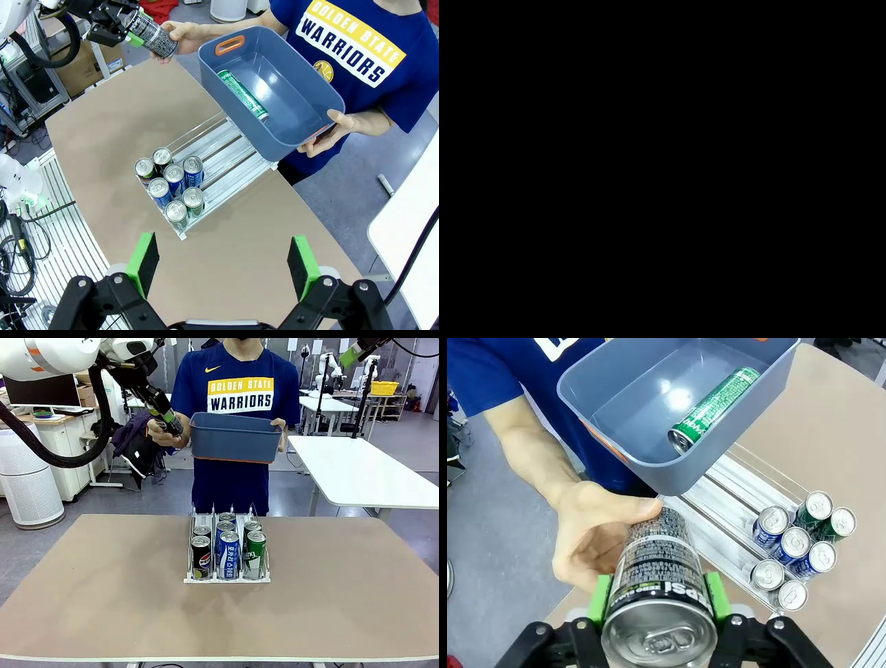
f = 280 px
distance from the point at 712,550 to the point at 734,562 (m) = 0.053
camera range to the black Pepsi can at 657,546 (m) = 0.140
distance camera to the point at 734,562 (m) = 0.566
